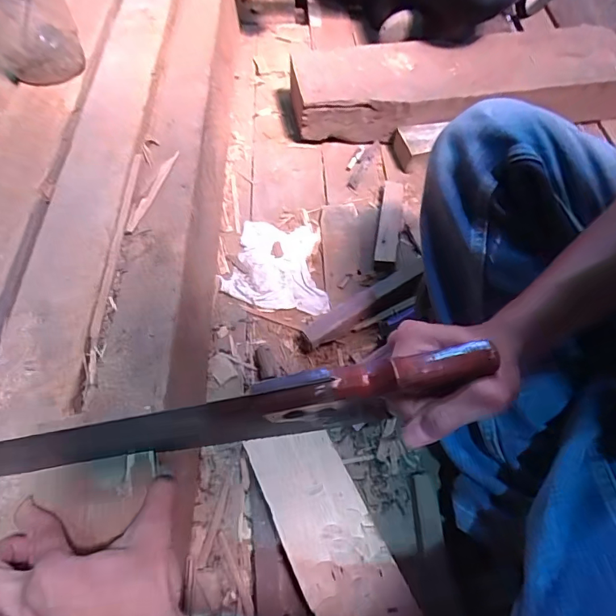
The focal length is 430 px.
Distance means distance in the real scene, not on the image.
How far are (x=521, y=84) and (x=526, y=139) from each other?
1.300 feet

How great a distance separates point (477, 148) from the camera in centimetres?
36.8

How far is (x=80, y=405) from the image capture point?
1.165ft

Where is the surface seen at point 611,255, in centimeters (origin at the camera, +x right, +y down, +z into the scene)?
(20.1, -3.5, 28.6)

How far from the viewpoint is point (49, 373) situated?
0.36m

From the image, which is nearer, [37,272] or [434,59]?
[37,272]

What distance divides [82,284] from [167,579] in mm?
269

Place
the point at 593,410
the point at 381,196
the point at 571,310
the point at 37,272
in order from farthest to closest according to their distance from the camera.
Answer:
1. the point at 381,196
2. the point at 37,272
3. the point at 593,410
4. the point at 571,310

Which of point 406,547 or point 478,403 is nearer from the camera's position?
point 478,403

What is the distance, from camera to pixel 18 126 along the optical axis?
0.51 m

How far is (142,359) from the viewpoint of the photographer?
368 millimetres

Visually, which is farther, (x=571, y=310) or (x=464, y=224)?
(x=464, y=224)

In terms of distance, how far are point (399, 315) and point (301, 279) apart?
13.2cm

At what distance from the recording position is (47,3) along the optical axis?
531mm

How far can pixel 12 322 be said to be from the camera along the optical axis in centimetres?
38.0

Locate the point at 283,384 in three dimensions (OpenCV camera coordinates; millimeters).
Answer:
(-15, 45, 255)

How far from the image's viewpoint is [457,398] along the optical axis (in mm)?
260

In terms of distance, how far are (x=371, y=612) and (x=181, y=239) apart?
38.1 cm

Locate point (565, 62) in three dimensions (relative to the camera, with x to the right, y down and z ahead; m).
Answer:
(0.411, -0.394, 0.686)

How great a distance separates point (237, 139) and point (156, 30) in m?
0.19

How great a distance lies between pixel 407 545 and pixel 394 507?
3.5 centimetres

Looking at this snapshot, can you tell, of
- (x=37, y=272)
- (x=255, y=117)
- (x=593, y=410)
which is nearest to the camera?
(x=593, y=410)

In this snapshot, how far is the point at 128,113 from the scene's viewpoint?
1.721 feet
